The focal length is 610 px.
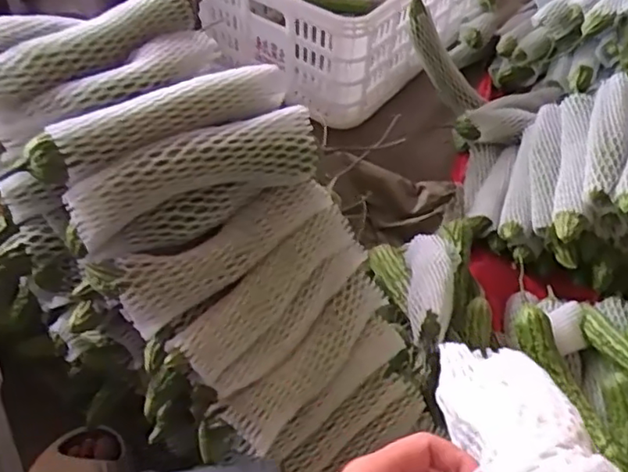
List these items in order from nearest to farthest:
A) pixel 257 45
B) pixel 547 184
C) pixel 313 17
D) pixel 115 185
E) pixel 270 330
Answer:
pixel 115 185
pixel 270 330
pixel 547 184
pixel 313 17
pixel 257 45

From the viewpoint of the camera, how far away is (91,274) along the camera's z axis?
54.0cm

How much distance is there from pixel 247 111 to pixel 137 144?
0.111 metres

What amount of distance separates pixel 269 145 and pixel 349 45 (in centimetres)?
55.2

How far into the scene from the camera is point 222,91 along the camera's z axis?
57.0 centimetres

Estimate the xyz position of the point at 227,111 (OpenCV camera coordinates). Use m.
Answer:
(-0.082, -0.119, 0.577)

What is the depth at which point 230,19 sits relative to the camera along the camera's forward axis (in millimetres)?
1163

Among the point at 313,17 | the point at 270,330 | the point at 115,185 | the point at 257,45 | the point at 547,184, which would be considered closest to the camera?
the point at 115,185

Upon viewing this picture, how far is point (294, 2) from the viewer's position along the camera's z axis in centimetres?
106.2

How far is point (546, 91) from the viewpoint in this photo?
1183 millimetres

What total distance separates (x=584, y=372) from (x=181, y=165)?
581 mm

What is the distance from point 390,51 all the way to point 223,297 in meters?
0.782

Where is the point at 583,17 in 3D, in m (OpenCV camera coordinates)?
(0.498, -0.404, 1.121)

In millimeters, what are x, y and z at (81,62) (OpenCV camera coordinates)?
(-219, -163, 571)

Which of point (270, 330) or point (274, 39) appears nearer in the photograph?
point (270, 330)

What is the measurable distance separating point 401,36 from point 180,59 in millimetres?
703

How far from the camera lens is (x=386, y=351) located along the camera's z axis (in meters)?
0.673

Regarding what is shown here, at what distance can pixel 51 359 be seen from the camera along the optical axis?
0.739 m

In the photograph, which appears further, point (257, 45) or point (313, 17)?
point (257, 45)

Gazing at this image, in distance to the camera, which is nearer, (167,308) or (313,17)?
(167,308)

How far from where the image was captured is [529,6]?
1.271m

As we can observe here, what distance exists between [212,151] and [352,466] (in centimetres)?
30.4

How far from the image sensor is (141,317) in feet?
1.744
